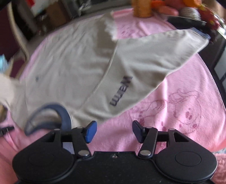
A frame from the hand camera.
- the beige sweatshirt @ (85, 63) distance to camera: 25.9 cm
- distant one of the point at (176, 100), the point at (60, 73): the point at (60, 73)
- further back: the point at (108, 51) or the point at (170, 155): the point at (108, 51)
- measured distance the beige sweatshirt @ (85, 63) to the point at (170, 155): 26.8 cm
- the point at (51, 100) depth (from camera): 22.7 cm
